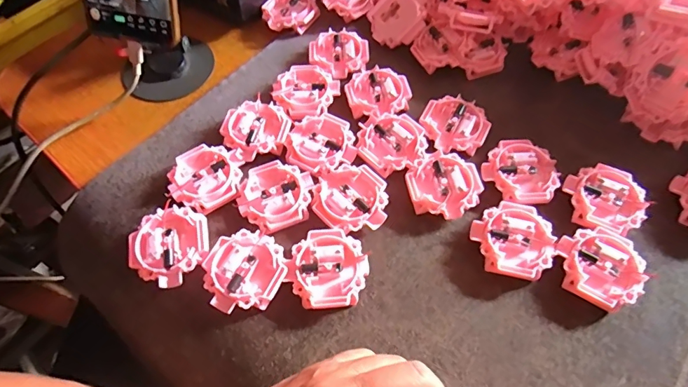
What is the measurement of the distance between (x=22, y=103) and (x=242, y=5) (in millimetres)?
208

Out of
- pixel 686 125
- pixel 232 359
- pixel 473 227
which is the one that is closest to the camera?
pixel 232 359

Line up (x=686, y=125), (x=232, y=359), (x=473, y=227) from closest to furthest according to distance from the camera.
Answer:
(x=232, y=359)
(x=473, y=227)
(x=686, y=125)

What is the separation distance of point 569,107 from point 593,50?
4.9 centimetres

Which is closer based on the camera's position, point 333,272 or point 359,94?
point 333,272

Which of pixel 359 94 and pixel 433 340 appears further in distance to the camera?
pixel 359 94

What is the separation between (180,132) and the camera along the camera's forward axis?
1.143 ft

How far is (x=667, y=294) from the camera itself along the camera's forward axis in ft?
0.932

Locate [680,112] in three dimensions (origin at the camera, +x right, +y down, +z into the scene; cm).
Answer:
(24.7, -5.9, 30.9)

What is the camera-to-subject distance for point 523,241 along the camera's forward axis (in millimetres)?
287

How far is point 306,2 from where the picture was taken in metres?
0.410

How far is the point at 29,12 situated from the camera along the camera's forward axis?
419 mm

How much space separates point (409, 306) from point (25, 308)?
0.589 m

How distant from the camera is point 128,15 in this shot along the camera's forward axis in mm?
322

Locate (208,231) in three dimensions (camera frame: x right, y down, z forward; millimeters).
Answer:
(-96, 27, 299)

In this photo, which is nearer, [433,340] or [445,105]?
[433,340]

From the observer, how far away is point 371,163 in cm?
32.1

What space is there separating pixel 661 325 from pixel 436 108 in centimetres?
21.5

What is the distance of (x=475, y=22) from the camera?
1.174 feet

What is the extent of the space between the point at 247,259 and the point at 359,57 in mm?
204

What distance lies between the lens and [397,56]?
0.388m

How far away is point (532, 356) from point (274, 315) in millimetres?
166

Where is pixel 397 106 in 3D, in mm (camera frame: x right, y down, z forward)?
(44, -71, 346)
